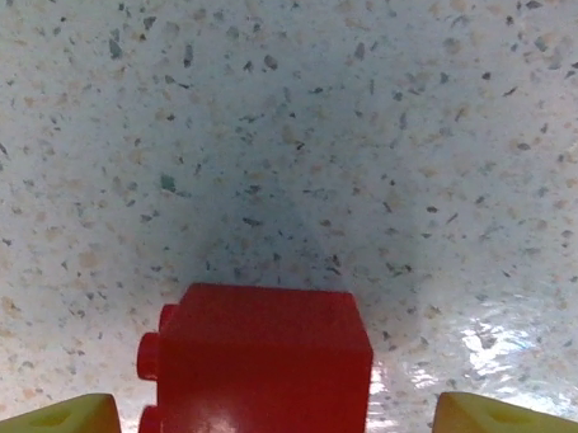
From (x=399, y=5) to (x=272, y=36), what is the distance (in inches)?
1.07

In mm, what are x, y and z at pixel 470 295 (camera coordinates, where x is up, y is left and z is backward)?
(-18, -42, -117)

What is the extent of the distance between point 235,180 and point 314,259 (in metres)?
0.03

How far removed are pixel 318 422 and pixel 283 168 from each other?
0.05 metres

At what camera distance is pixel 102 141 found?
11.1 centimetres

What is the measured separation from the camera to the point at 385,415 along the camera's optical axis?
0.12 m

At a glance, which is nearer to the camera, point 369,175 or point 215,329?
point 215,329

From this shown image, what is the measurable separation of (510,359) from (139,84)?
0.352 ft

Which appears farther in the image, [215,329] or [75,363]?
[75,363]

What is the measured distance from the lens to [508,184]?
0.11 m

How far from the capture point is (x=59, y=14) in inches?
4.20

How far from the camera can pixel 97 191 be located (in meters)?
0.11

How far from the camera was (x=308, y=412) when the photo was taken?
0.293 feet

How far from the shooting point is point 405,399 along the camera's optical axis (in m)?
0.12

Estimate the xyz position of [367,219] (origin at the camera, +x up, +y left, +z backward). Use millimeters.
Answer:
(-1, -18, -114)

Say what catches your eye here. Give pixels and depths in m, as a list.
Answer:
- red brick [261, 396]: 0.089 m

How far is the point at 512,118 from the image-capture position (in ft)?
0.36
